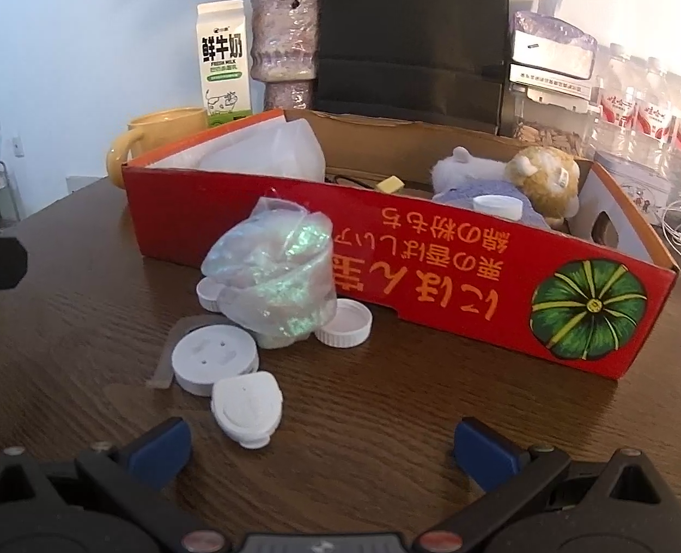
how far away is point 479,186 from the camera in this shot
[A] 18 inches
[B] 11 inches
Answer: B
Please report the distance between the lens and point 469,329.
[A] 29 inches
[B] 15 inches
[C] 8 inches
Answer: C
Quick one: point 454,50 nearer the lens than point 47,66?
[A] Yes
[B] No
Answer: A
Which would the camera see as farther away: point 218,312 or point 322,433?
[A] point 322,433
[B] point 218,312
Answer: B
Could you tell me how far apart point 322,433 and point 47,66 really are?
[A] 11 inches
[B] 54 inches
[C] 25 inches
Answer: B
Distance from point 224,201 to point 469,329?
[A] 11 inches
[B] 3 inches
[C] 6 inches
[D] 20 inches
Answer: C
